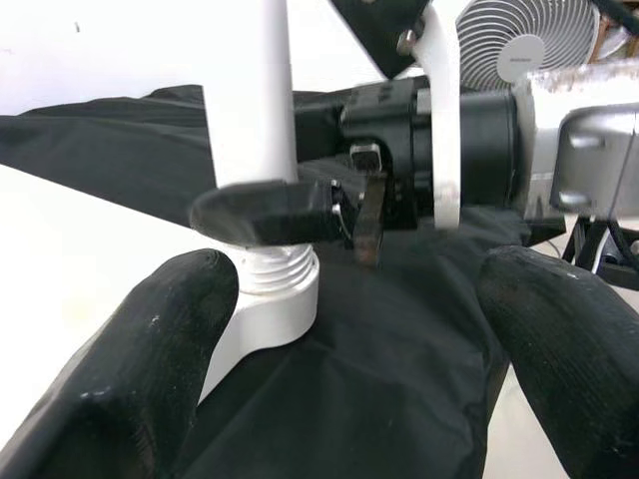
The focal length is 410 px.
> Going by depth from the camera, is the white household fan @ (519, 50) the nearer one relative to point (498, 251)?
No.
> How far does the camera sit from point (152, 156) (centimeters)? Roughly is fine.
38 centimeters.
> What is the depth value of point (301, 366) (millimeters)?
203 millimeters.
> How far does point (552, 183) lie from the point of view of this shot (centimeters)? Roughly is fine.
15 centimeters.
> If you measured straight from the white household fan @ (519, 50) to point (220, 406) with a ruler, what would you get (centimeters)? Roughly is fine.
63 centimeters.
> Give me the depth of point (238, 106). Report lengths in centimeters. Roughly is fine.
15 centimeters.
